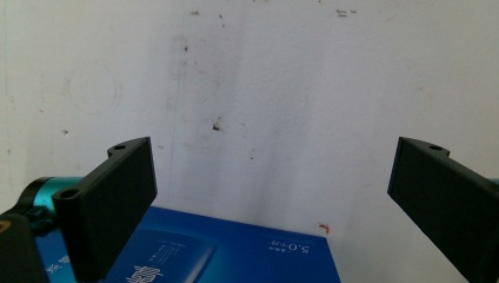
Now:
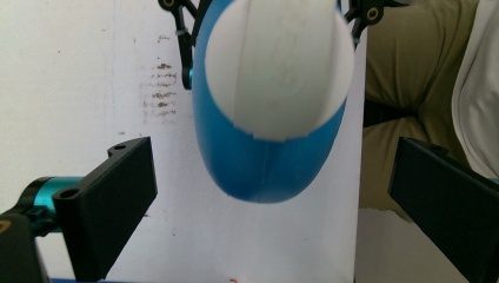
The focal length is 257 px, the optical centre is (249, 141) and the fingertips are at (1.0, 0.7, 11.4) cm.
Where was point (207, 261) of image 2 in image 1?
[293, 197]
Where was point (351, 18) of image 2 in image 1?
out of view
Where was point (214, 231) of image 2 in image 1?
[307, 159]
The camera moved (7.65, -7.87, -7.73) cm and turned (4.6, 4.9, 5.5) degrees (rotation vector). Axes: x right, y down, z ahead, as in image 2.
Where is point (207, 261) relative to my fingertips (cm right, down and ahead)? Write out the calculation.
Match in image 1: (293, 197)
Lens distortion: small
Corrected for the turn = (293, 197) rotated by (-4.6, -4.9, -5.5) degrees = (278, 215)
Disparity in x = 278 − 207 = 71 px
Pixels from centre = 278 − 249 = 29 px
Depth = (focal length × move right − pixels from centre × move ahead) / disparity = (257 × 7.65 − 29 × (-7.73)) / 71 = (1966.05 − (-224.17)) / 71 = 2190.22 / 71 = 30.8 cm
Right of the camera = (x − centre x) × depth / focal length = (207 − 249) × 30.8 / 257 = -5.0 cm
Down from the camera = (y − centre y) × depth / focal length = (261 − 141) × 30.8 / 257 = 14.4 cm
From the fingertips = (right, down, depth) − fingertips = (-5.0, 14.4, 30.8) − (1.0, 0.7, 11.4) = (-6.0, 13.7, 19.4) cm
Would closing now pinch that exact spot? no
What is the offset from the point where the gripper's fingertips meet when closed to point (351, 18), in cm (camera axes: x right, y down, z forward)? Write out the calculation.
Match in image 1: out of view, so can't triangulate
Depth by eye ≈ 13.0 cm
Right of the camera = (x − centre x) × depth / focal length = (351 − 249) × 13.0 / 257 = 5.2 cm
Down from the camera = (y − centre y) × depth / focal length = (18 − 141) × 13.0 / 257 = -6.2 cm
From the fingertips = (right, down, depth) − fingertips = (5.2, -6.2, 13.0) − (1.0, 0.7, 11.4) = (4.2, -6.9, 1.6) cm
Would closing now pinch that exact spot? no
